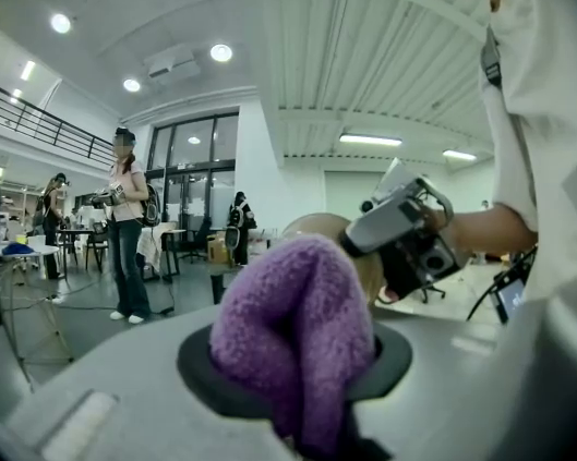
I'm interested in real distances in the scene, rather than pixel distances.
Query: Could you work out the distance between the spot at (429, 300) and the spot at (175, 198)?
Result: 650.2 centimetres
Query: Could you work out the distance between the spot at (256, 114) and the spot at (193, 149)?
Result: 234.8 centimetres
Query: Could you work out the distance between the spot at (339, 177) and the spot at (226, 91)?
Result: 423.6 centimetres
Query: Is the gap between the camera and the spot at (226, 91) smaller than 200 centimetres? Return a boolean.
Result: False
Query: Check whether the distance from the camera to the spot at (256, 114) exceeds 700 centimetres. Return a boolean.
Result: False
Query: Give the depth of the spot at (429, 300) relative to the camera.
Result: 183.0 centimetres
